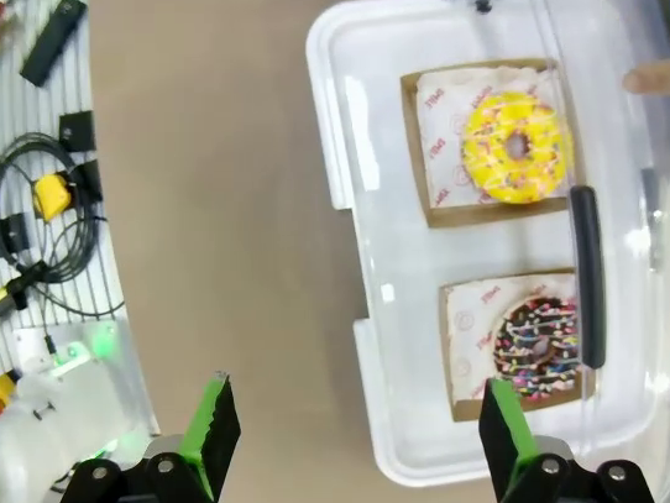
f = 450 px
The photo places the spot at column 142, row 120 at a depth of 41 cm.
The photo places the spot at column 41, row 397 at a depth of 47 cm.
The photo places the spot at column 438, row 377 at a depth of 40 cm.
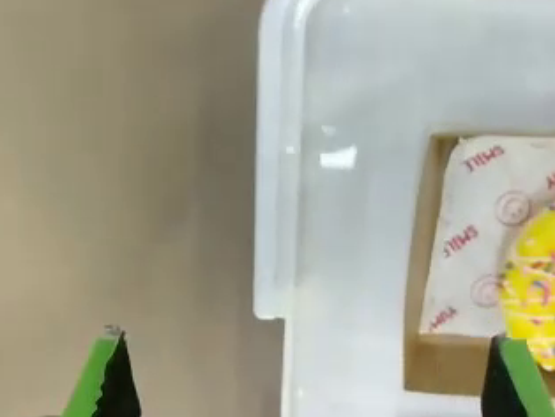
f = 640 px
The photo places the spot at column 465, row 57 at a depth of 27 cm.
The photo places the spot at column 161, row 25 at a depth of 29 cm.
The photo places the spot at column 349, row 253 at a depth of 31 cm.
